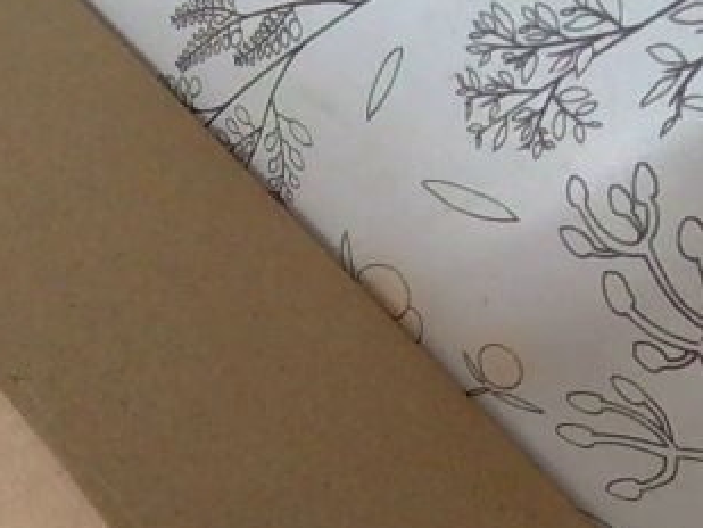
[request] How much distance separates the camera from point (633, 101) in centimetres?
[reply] 9.6
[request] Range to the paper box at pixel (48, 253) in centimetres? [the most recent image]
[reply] 11.1
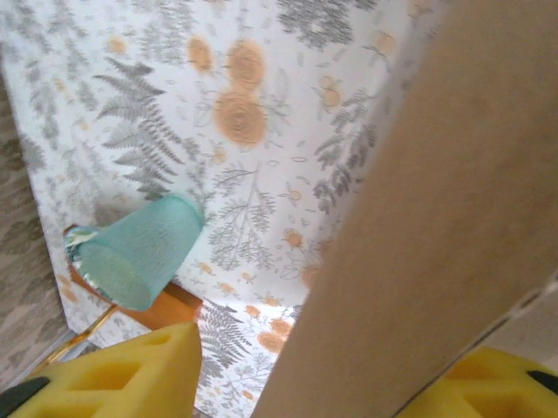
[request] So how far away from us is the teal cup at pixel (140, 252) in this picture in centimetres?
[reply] 27.7
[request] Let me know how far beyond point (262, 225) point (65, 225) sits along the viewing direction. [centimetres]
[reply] 15.0
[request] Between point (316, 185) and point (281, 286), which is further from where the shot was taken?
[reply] point (281, 286)
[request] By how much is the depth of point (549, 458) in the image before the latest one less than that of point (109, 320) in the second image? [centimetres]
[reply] 48.3
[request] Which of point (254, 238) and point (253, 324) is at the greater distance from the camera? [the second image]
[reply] point (253, 324)
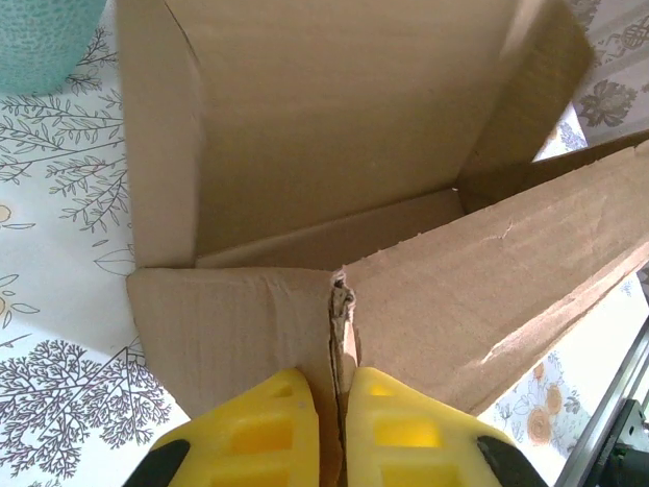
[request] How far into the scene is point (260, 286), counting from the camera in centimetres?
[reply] 9.9
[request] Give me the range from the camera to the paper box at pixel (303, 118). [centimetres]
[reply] 21.0
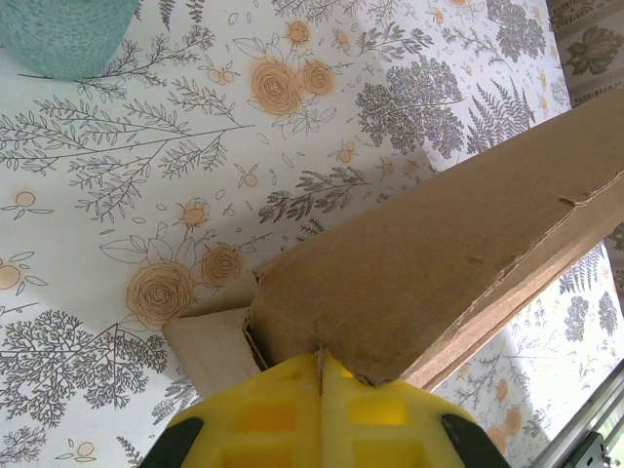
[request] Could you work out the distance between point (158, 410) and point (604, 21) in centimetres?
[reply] 72.2
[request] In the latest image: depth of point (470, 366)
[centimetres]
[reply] 37.7
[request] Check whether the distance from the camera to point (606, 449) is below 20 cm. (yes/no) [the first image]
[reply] yes
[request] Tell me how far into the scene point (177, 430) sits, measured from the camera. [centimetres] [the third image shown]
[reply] 6.7
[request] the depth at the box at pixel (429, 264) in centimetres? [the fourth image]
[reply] 10.4
